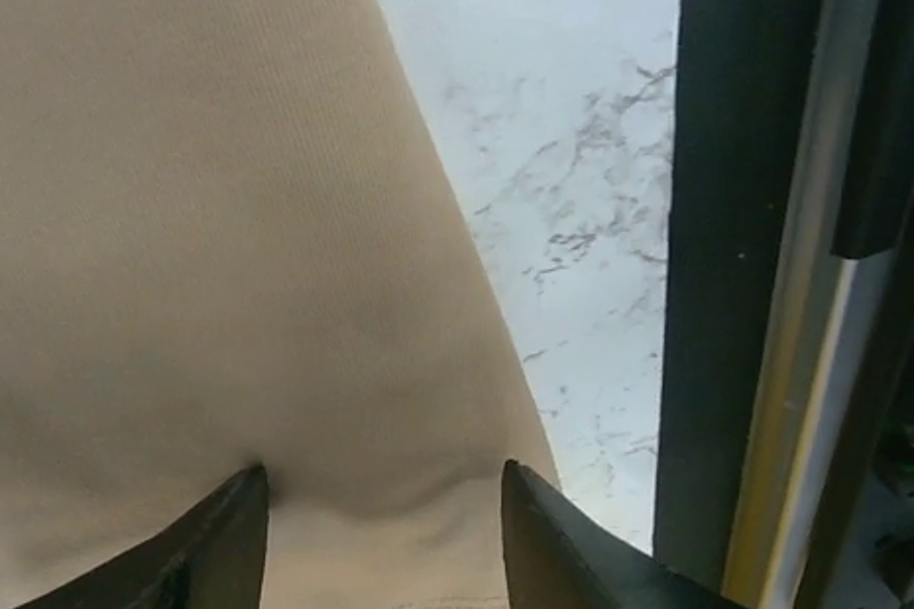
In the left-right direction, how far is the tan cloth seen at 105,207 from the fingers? Something like 4 centimetres left.
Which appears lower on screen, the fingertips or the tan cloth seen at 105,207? The fingertips are lower in the shot.
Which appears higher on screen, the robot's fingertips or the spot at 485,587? The robot's fingertips are higher in the image.
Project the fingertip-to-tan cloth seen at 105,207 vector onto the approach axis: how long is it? About 1 centimetre, forward only.
